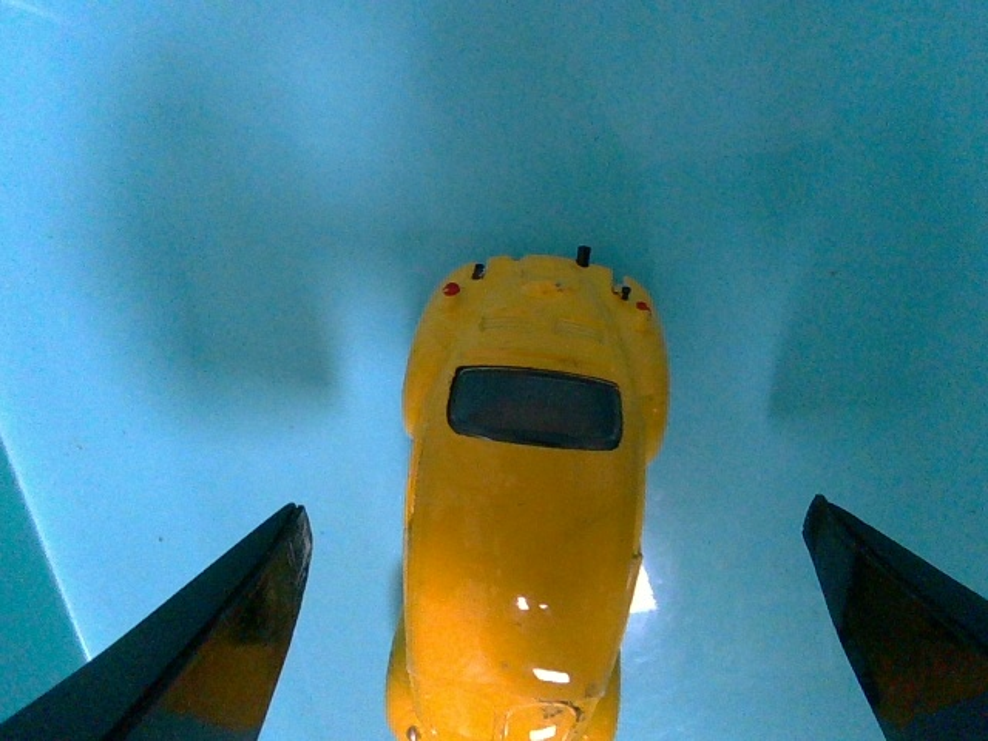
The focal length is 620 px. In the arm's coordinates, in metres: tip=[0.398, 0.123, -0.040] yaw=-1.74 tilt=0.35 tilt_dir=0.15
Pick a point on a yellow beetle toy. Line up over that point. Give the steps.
Yellow beetle toy: at (525, 508)
Going straight down, the gripper lands at: (547, 509)
Error right in the picture ≈ -0.003 m
Error up in the picture ≈ 0.008 m
Picture right, in the arm's axes = (cos(yaw), sin(yaw)) = (cos(-1.74), sin(-1.74)) = (-0.168, -0.986)
Picture up, in the arm's axes = (-sin(yaw), cos(yaw)) = (0.986, -0.168)
Move = error right × picture right + error up × picture up = -0.003 × (-0.168, -0.986) + 0.008 × (0.986, -0.168) = (0.008, 0.002) m
New position = tip + move = (0.398, 0.123) + (0.008, 0.002) = (0.406, 0.125) m
Distance to move = √(0.008² + 0.002²) = 0.008 m
Lined up before the move (within 0.02 m)? 0.008 < 0.02, so yes
